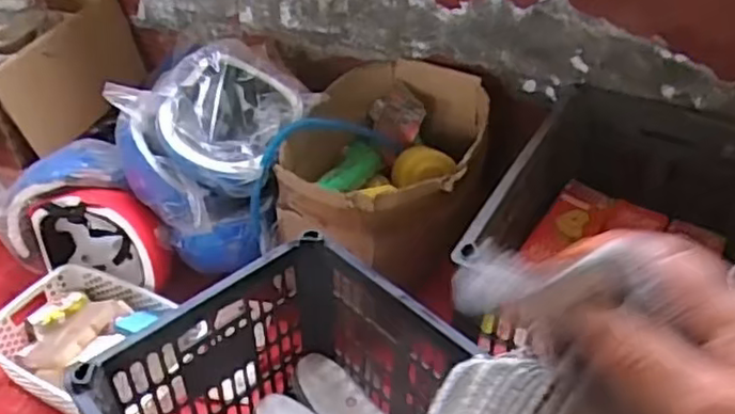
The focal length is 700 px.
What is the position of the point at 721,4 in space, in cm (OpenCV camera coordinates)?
(54.0, -30.9, 107.0)

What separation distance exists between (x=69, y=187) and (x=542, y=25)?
0.811m

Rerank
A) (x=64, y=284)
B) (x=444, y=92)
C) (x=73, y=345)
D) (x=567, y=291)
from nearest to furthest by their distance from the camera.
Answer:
(x=567, y=291), (x=73, y=345), (x=64, y=284), (x=444, y=92)

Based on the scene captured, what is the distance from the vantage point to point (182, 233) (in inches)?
41.99

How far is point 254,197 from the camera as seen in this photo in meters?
1.059

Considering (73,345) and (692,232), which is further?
(692,232)

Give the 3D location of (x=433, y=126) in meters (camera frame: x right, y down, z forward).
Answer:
(0.122, -0.150, 1.308)

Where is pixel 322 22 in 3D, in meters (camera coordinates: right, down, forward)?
(-0.084, -0.339, 1.291)

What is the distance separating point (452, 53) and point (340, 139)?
0.253 metres

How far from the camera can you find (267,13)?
133.1cm

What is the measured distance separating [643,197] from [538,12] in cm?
37.1

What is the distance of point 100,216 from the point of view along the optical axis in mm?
1076

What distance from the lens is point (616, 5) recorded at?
1.112 metres

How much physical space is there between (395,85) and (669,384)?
3.509 feet

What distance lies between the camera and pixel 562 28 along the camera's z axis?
1160 mm

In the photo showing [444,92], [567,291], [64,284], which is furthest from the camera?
[444,92]

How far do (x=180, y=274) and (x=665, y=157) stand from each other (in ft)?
2.756

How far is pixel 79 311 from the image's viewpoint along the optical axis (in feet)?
3.546

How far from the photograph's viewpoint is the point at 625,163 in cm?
121.5

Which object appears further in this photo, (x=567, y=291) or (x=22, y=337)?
(x=22, y=337)

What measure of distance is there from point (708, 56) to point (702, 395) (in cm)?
102.5

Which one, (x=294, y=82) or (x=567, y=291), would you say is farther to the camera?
(x=294, y=82)

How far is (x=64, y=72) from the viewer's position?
52.04 inches
